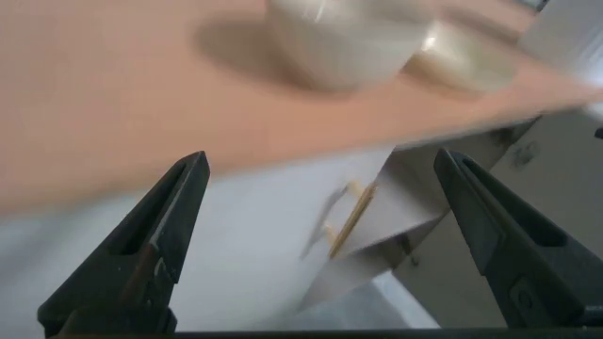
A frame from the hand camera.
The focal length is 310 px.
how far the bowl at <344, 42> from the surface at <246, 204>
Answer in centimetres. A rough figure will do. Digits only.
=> 15
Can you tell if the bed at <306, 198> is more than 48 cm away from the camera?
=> Bed not visible.
